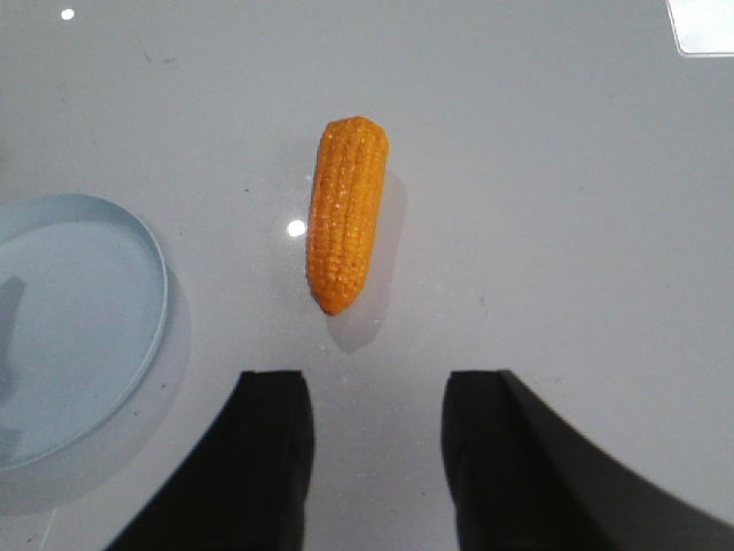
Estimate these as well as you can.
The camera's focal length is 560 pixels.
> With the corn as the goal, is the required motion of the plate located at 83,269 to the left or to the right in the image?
Right.
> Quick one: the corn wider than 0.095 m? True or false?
False.
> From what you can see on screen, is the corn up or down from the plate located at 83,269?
Up.
